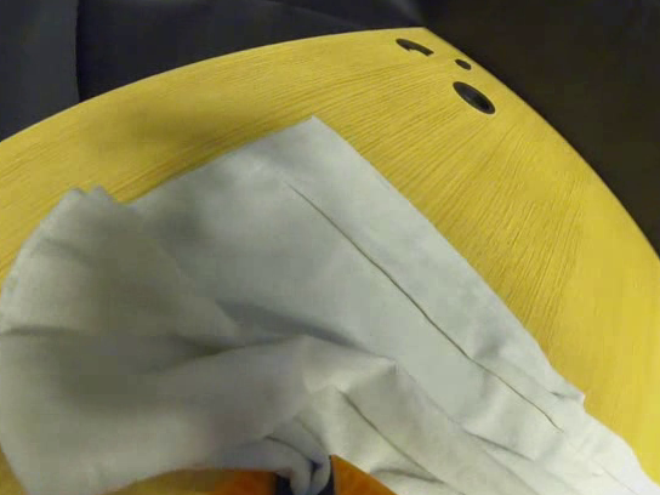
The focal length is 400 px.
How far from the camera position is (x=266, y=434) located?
0.400 ft

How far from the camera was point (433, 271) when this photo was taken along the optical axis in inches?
7.72

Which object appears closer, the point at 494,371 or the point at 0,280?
the point at 0,280

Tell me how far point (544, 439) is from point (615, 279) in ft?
0.73

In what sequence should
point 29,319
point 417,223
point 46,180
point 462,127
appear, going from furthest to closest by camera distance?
point 462,127, point 417,223, point 46,180, point 29,319

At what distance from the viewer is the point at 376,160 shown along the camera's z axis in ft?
0.75

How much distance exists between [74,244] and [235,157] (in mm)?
94

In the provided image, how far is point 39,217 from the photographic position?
132 millimetres

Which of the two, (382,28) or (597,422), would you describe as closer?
(597,422)

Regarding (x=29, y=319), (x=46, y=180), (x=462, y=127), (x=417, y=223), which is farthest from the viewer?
(x=462, y=127)

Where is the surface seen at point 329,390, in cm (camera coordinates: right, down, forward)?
(0.0, 6.2, 14.0)

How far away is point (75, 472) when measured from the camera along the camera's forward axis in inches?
3.36

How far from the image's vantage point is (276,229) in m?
0.17

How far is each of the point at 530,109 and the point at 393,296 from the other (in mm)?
379

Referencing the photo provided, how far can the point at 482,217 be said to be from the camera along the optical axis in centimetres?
24.2

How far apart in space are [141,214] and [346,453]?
139 millimetres

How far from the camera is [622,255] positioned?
0.33m

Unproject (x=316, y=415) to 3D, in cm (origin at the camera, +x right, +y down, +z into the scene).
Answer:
(-0.5, 7.2, 13.3)

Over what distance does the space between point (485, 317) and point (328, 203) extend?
0.349 ft

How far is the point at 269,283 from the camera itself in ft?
0.52

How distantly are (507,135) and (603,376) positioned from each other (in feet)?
0.84

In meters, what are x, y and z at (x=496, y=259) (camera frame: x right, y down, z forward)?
(0.104, 0.006, 0.226)

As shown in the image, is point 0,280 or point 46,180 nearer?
point 0,280
